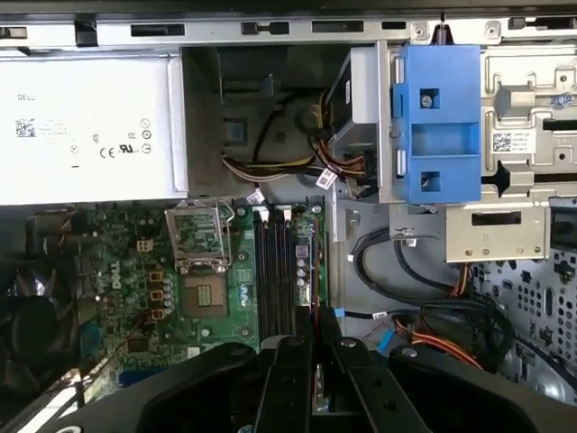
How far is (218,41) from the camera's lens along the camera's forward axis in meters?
0.18

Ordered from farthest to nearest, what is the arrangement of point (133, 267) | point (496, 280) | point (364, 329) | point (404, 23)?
point (364, 329) → point (133, 267) → point (496, 280) → point (404, 23)

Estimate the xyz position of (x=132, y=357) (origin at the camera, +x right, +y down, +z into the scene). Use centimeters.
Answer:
(-15.4, 13.5, 34.8)

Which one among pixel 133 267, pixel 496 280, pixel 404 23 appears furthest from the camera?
pixel 133 267

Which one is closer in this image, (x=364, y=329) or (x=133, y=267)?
(x=133, y=267)

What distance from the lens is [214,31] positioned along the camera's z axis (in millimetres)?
182

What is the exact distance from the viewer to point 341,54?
8.25 inches

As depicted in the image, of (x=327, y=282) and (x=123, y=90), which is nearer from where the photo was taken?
(x=123, y=90)

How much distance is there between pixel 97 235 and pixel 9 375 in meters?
0.14

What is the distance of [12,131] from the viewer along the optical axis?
0.19 m

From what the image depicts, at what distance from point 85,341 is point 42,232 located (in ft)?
0.38

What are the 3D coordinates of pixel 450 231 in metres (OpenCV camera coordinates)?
(0.091, 0.006, 0.200)

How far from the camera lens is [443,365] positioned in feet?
0.33

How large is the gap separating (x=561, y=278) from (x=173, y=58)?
28.7 centimetres

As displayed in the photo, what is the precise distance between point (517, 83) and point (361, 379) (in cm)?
18.9

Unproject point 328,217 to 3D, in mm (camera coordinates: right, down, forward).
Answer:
(39, -3, 352)

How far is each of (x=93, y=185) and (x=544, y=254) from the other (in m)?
0.26

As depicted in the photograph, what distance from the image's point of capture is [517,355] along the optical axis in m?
0.29

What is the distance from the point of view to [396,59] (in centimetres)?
19.0

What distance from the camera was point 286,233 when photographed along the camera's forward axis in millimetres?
337

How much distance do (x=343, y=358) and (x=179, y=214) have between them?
24.4cm

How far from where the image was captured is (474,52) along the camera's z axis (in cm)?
18.4

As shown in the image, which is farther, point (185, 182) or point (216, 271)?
point (216, 271)
